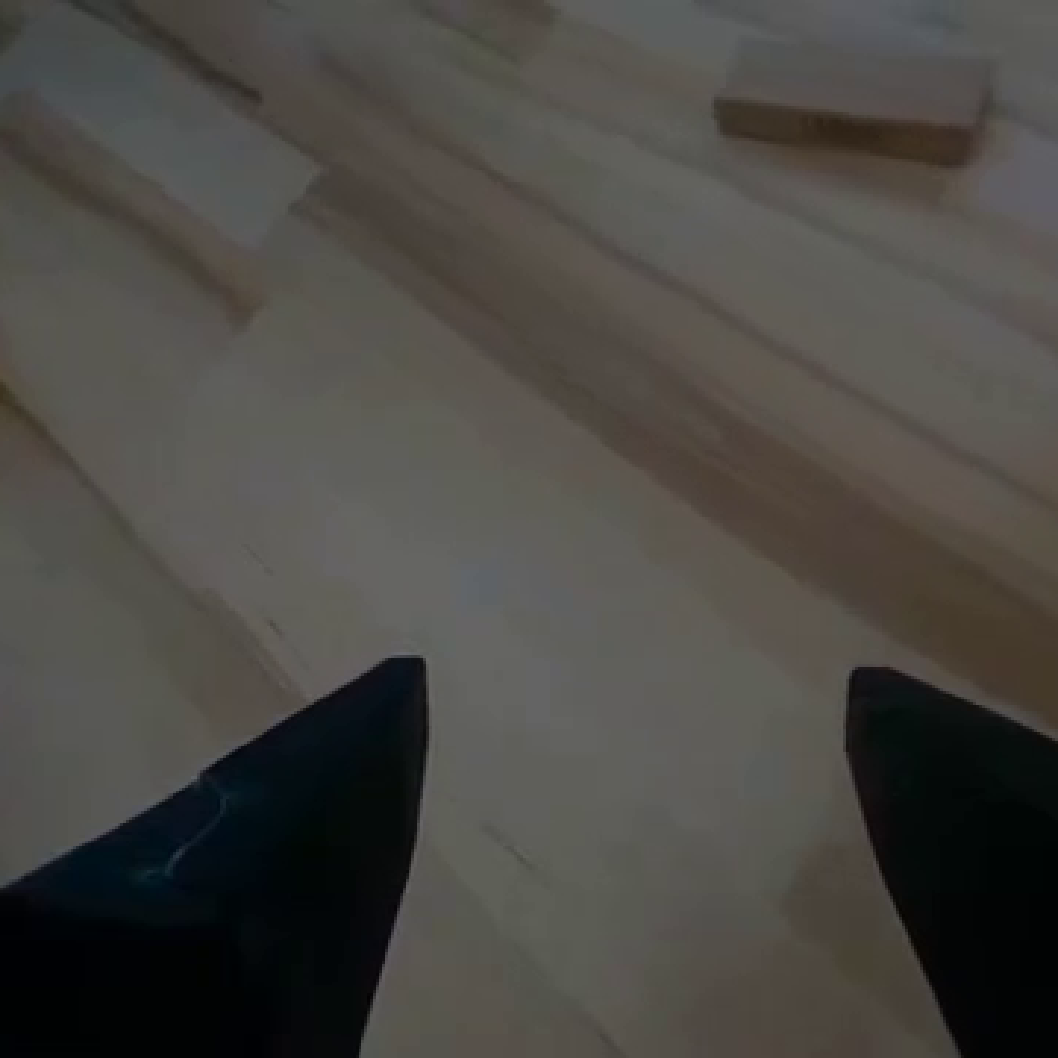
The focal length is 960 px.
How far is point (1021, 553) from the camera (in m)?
0.226
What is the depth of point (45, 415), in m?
0.335
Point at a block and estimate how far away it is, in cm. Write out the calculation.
Pixel: (865, 98)
Opposite edges: (730, 78), (983, 112)
Span in pixels = √((983 − 730)² + (112 − 78)²) = 255 px
Physical span ≈ 7.4 cm
Depth = focal length × physical span / span in pixels = 960 × 7.4 / 255 = 27.9 cm
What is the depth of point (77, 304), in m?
0.352
